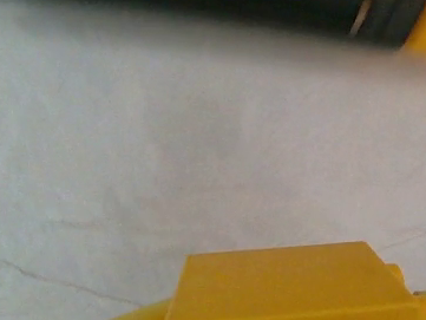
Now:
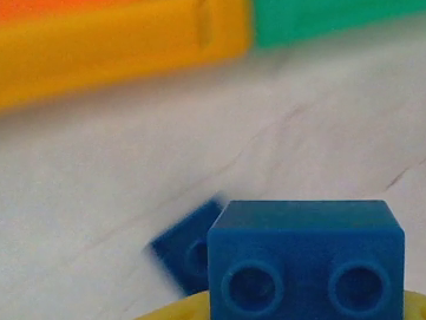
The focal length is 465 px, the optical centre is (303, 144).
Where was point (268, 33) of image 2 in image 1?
out of view
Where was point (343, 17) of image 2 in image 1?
out of view
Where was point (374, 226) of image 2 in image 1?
on the gripper
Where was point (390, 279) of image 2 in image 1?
on the gripper
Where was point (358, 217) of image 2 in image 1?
on the gripper
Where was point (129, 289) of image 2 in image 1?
out of view
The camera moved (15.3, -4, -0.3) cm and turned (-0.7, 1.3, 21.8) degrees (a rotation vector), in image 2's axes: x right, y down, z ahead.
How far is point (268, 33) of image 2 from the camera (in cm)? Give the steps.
Match in image 1: out of view, so can't triangulate
Estimated depth ≈ 16.4 cm
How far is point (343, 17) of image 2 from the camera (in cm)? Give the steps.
Match in image 1: out of view, so can't triangulate
Estimated depth ≈ 17.4 cm
